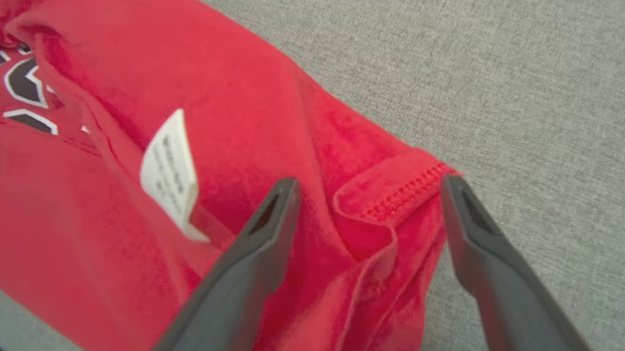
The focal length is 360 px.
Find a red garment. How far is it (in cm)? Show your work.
Position in the image: (19, 153)
Opposite edges: (74, 341), (209, 7)
Span in pixels = √((209 - 74)² + (341 - 7)²) = 360 px
Actual span ≈ 14.9 cm
Depth = focal length × actual span / span in pixels = 360 × 14.9 / 360 = 14.9 cm
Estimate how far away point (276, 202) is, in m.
0.094
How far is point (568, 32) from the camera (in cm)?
15.5
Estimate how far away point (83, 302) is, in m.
0.141
